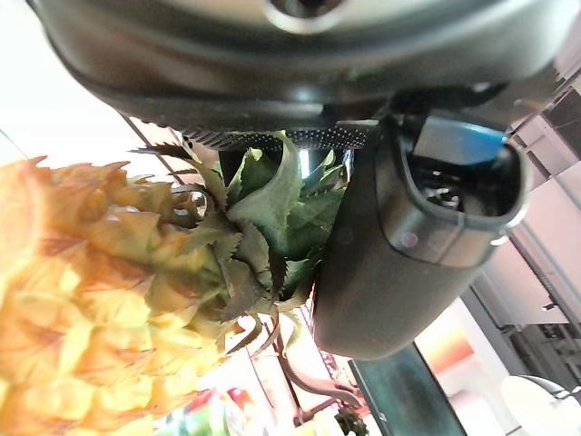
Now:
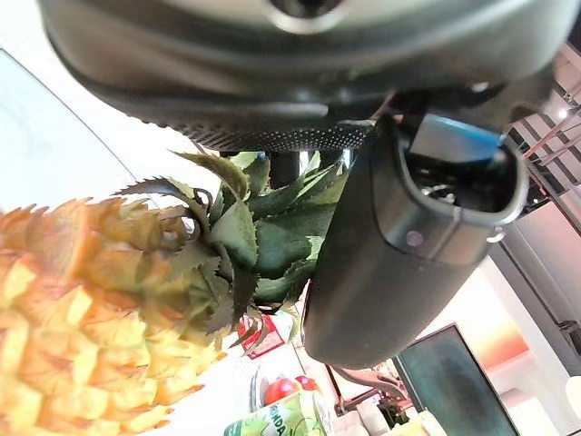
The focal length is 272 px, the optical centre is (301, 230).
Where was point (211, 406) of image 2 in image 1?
hidden
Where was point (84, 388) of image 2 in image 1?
moved
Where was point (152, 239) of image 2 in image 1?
moved
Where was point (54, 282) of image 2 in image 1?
moved
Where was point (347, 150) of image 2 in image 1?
on the gripper
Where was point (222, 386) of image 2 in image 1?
hidden
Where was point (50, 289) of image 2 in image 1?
moved
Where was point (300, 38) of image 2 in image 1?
on the gripper
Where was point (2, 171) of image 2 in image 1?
out of view
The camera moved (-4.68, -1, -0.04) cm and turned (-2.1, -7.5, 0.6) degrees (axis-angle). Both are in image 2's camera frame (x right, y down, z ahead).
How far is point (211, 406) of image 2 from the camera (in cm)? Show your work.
Same point in image 1: hidden, so can't triangulate
Estimated depth ≈ 31.2 cm
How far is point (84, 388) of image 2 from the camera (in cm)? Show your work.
Same point in image 1: it moved, so can't triangulate
Estimated depth ≈ 6.9 cm
